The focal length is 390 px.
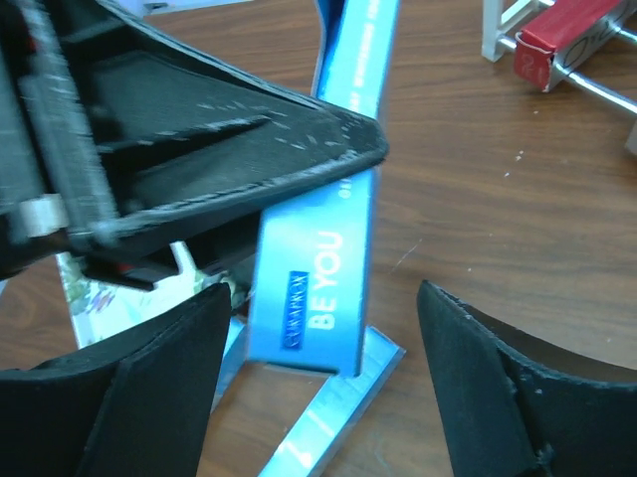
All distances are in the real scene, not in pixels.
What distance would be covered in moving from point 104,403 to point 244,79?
0.313ft

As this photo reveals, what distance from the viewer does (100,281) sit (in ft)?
0.400

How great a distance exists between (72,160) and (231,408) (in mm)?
336

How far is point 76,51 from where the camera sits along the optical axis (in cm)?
11.2

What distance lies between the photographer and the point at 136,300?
1.522ft

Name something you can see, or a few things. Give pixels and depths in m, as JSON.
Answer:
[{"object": "held box", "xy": [318, 269], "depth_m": 0.119}]

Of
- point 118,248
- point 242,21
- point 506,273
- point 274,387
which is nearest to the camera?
point 118,248

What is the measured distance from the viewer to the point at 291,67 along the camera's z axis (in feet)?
1.693

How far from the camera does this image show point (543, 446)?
66 mm

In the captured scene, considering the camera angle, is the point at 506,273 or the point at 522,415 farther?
the point at 506,273

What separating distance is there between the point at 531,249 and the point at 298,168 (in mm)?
284

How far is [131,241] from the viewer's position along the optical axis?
9.9 cm

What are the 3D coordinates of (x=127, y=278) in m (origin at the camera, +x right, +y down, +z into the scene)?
(-0.067, 0.012, 0.132)

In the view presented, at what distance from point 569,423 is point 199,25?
28.68 inches

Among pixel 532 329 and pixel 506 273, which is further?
pixel 506 273

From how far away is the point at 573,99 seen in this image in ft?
1.190

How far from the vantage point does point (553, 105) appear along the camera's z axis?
0.368 m

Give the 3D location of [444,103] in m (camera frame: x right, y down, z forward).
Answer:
(0.125, -0.149, 0.412)
